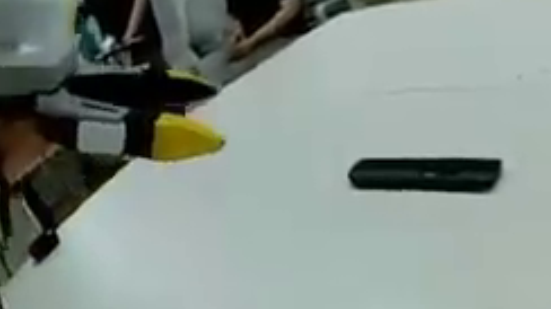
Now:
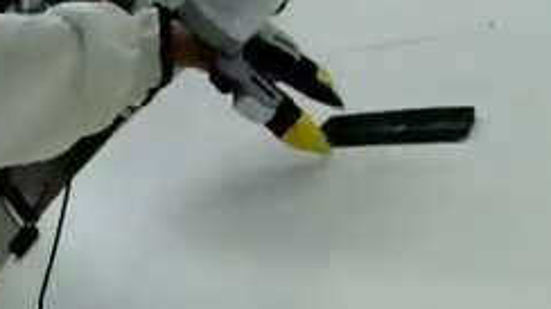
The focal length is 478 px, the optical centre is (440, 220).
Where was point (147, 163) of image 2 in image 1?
[173, 183]
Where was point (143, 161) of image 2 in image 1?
[168, 181]
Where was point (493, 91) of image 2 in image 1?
[519, 141]
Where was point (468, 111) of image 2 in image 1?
[495, 163]
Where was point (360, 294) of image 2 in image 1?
out of view
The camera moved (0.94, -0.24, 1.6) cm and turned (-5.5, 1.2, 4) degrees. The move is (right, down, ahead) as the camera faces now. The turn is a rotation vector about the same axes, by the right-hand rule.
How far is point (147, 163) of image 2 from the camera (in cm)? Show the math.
Same point in image 1: (173, 183)
Lens distortion: too large to triangulate
Depth by eye ≈ 57.0 cm
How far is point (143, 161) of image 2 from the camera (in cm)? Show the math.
Same point in image 1: (168, 181)
Lens distortion: too large to triangulate
Depth by eye ≈ 58.5 cm
